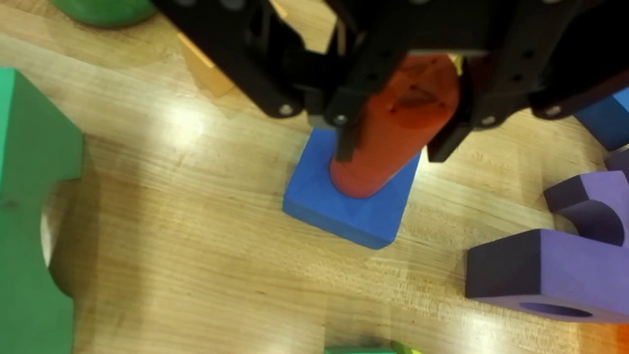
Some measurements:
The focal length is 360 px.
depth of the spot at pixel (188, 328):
0.227 m
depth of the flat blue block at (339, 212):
0.224 m
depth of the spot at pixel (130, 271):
0.232 m
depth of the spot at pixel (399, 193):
0.230 m
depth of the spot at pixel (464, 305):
0.257 m
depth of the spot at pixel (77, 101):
0.260 m
